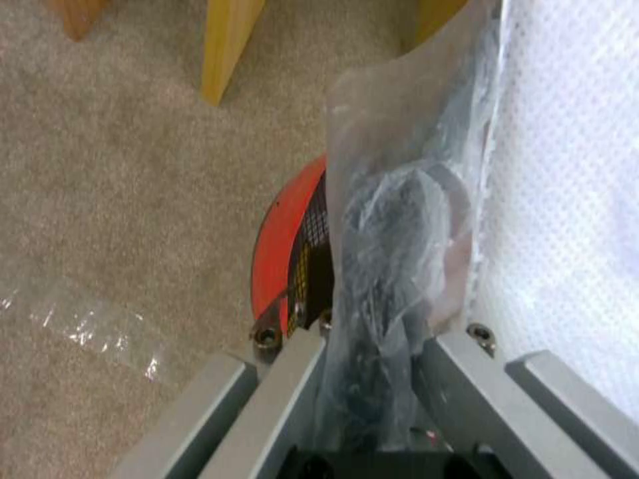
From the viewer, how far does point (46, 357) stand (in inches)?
11.97

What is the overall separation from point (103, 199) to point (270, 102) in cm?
22.8

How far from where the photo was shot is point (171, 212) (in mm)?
377

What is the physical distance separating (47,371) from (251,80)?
1.118 ft

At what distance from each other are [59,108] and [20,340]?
18.9 cm

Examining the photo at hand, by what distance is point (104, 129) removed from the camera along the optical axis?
1.217ft

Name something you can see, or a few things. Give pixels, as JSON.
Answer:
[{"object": "trash bin", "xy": [280, 246]}]

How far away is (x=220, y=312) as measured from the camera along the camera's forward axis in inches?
14.64

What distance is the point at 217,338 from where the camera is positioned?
0.37 m

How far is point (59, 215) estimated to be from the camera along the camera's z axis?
335 millimetres

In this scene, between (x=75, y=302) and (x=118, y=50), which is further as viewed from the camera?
(x=118, y=50)

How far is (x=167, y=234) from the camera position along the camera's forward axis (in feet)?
1.21

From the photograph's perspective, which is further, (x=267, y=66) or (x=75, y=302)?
(x=267, y=66)

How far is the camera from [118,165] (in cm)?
36.8

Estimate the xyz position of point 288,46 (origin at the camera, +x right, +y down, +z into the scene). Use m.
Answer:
(-0.044, -0.219, 0.493)

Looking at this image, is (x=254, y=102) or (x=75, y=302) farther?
(x=254, y=102)

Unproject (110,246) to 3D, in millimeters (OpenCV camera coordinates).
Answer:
(-220, 6, 346)

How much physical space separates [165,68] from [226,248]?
0.19 m
